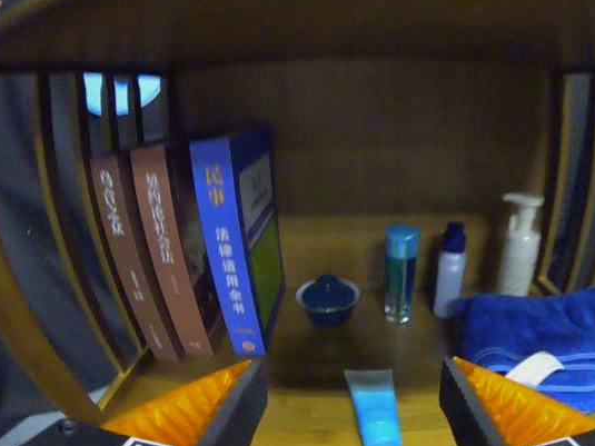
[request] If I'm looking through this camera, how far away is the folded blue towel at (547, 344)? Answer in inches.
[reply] Its depth is about 10.0 in.
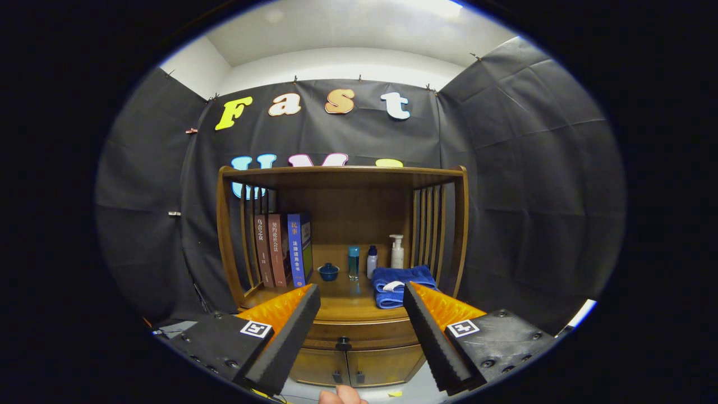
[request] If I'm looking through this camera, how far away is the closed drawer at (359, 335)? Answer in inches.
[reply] Its depth is about 13.2 in.
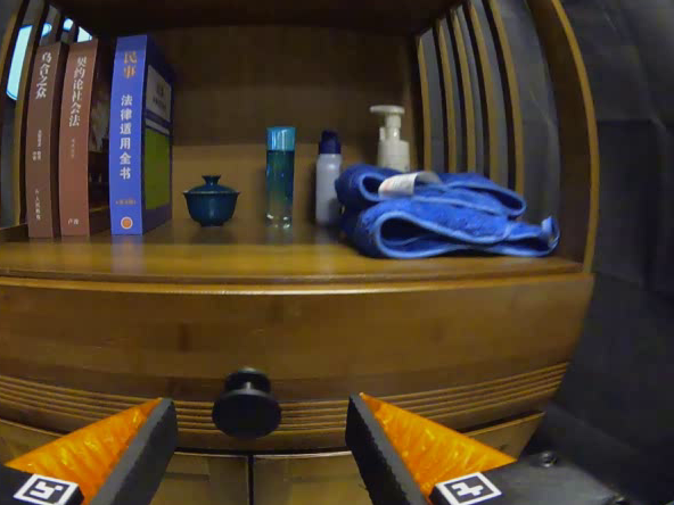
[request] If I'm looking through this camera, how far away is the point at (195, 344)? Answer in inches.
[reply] Its depth is about 8.1 in.
